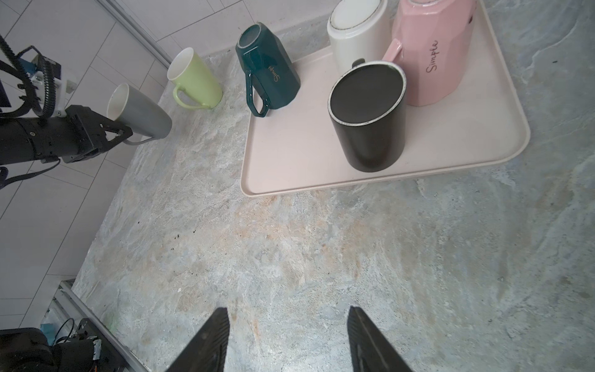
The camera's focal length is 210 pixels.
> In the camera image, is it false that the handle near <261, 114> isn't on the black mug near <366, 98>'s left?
yes
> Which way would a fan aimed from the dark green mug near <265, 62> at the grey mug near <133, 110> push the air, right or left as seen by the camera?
left
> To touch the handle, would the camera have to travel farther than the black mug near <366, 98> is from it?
yes
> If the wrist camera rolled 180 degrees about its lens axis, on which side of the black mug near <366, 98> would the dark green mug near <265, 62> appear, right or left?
right
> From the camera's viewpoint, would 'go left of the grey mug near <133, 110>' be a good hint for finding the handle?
no
